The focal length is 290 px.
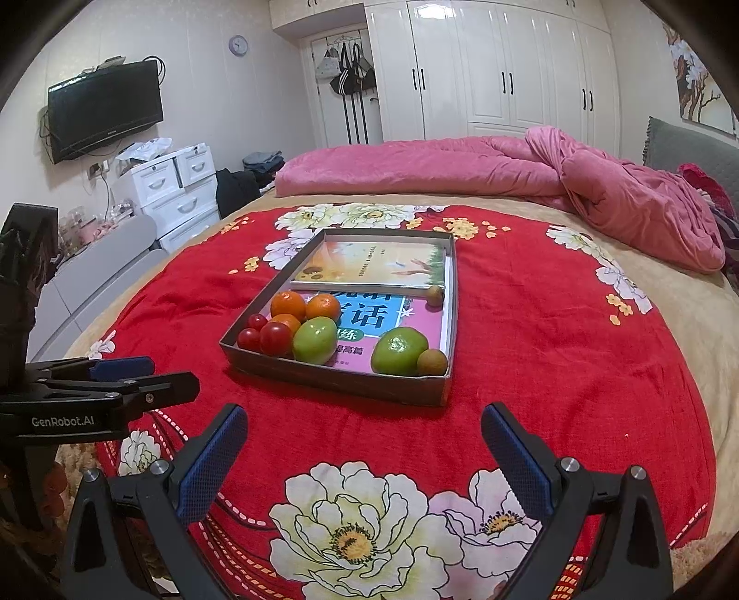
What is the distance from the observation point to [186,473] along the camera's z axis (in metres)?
0.06

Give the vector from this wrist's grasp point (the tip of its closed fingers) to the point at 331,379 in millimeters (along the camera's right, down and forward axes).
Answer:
(-30, 11, 107)

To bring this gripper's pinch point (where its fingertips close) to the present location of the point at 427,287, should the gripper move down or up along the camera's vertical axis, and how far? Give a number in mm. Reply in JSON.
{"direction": "up", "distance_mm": 79}

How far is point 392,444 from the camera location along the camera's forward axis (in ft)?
0.67

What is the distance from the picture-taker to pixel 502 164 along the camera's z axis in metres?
0.65

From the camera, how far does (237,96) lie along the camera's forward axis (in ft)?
5.46

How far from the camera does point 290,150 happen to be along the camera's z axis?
260.6 cm

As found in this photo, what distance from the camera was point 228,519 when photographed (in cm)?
16.2

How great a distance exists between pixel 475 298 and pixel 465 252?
4.85 inches

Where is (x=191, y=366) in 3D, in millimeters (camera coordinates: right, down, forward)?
(-199, 50, 277)

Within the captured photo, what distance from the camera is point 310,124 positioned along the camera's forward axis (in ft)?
9.28

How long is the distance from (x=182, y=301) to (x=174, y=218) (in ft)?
3.90

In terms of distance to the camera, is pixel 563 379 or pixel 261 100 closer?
pixel 563 379

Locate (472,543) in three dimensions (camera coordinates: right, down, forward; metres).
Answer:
(0.067, 0.140, 0.130)

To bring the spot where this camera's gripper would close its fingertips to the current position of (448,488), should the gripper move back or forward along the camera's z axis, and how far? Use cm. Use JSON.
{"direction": "forward", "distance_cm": 3.6}

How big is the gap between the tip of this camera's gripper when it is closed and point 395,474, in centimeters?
9.2

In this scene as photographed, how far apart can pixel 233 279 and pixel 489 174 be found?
2.285 ft

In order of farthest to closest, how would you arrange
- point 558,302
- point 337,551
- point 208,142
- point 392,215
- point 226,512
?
1. point 208,142
2. point 392,215
3. point 558,302
4. point 226,512
5. point 337,551

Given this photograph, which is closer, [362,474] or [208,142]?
[362,474]

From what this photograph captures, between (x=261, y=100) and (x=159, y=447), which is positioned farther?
(x=261, y=100)

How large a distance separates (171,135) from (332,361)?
6.758 ft

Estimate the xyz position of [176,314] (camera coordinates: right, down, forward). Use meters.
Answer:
(-0.310, -0.014, 0.390)

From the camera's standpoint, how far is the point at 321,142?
304.6 centimetres

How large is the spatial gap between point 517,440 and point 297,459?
17.4 cm

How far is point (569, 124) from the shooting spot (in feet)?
5.26

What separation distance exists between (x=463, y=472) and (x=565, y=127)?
9.799 ft

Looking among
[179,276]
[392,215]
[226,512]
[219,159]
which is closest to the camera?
[226,512]
